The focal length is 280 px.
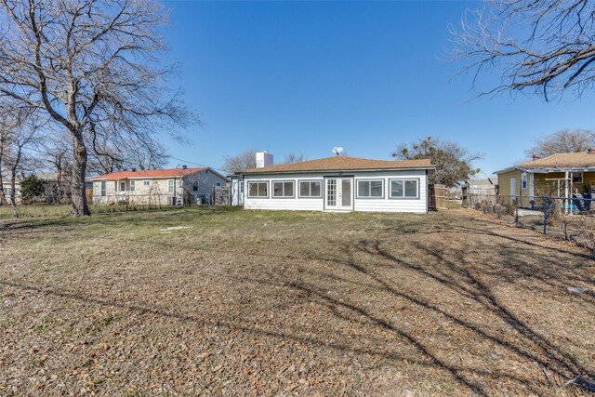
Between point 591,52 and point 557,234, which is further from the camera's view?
point 557,234

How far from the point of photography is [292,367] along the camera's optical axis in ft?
7.34

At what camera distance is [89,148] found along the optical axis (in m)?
18.0

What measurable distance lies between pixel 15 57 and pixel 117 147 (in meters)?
5.14

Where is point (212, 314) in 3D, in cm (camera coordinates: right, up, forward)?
(-94, -129, 312)

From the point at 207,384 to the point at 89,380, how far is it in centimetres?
89

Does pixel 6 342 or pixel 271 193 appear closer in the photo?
pixel 6 342

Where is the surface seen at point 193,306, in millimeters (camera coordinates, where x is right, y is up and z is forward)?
(-1222, -1272, 3330)

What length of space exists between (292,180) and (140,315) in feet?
44.6

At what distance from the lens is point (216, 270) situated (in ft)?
15.5

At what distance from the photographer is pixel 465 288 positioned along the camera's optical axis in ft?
12.5

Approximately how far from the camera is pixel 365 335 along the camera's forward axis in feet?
8.80

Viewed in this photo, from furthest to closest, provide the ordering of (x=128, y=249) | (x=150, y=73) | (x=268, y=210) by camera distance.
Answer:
1. (x=268, y=210)
2. (x=150, y=73)
3. (x=128, y=249)

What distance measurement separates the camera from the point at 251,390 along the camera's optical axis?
2.01 metres

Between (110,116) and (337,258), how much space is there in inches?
541

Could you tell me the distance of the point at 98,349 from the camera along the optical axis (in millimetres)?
2500

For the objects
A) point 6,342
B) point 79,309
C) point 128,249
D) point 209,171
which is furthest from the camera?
point 209,171

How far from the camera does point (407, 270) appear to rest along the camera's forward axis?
4.63m

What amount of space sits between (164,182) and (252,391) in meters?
27.4

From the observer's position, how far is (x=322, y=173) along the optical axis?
1571 cm

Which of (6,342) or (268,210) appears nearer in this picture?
(6,342)

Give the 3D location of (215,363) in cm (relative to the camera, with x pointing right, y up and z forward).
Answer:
(-67, -134, 229)

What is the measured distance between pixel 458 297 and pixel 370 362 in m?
1.91
